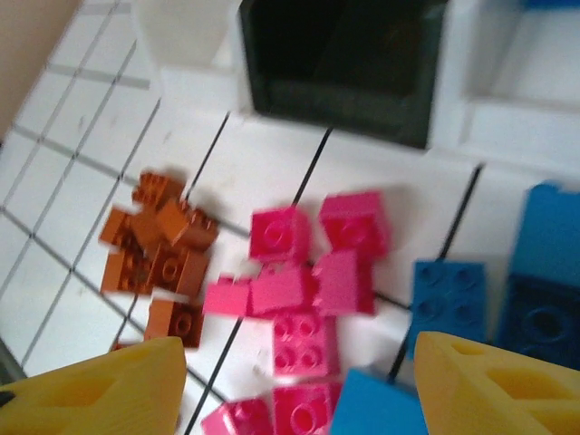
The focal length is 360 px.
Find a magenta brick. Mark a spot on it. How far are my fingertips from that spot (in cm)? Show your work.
Where the fingertips would meet: pixel (297, 353), depth ≈ 9.3 cm
Magenta brick: pixel (304, 337), depth ≈ 19.2 cm
Ahead = object depth - fingertip depth = 19.2 - 9.3 = 9.9 cm
Right of the fingertips ≈ 0.6 cm
Down from the fingertips ≈ 2.8 cm
Distance = sqrt(ahead^2 + right^2 + down^2) = sqrt(9.9^2 + 0.6^2 + 2.8^2) = 10.3 cm
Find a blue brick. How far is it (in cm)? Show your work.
Pixel: (546, 254)
Edge pixels: (544, 280), (562, 191)
Span in pixels = sqrt((562 - 544)^2 + (280 - 191)^2) = 91 px
Actual span ≈ 3.8 cm
Distance from the camera = focal length * actual span / span in pixels = 360 * 3.8 / 91 = 15.0 cm
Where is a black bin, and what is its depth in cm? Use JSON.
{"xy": [343, 63], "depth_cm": 25.5}
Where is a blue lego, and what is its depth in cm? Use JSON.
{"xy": [448, 287], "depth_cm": 16.5}
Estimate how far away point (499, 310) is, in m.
0.168
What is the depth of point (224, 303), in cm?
20.8
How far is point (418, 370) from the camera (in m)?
0.090
